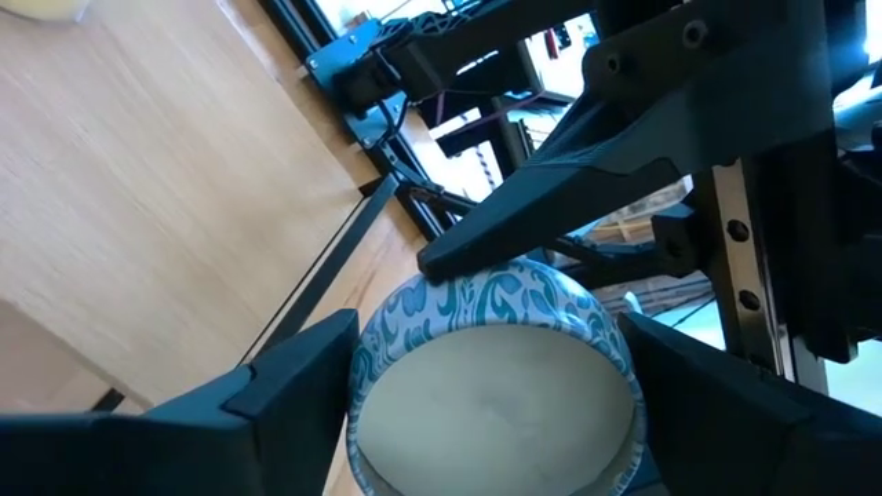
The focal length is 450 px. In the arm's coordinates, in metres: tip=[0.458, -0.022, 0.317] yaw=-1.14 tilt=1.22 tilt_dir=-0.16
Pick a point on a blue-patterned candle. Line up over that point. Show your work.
Blue-patterned candle: at (498, 372)
Going straight down, the gripper lands at: (486, 329)
Error right in the image ≈ -0.010 m, ignoring height (the point only appears right of the landing spot because of the viewpoint)
Error up in the image ≈ -0.014 m
Image right, in the arm's axes = (cos(yaw), sin(yaw)) = (cos(-1.14), sin(-1.14)) = (0.418, -0.909)
Image up, in the arm's axes = (-sin(yaw), cos(yaw)) = (0.909, 0.418)
Move = error right · image right + error up · image up = -0.010 · (0.418, -0.909) + (-0.014) · (0.909, 0.418) = (-0.017, 0.003) m
Target = tip + move = (0.458, -0.022) + (-0.017, 0.003) = (0.441, -0.019) m
Distance to move = √((-0.017)² + 0.003²) = 0.017 m
Lined up before moving (within 0.02 m)? 0.017 < 0.02, so yes
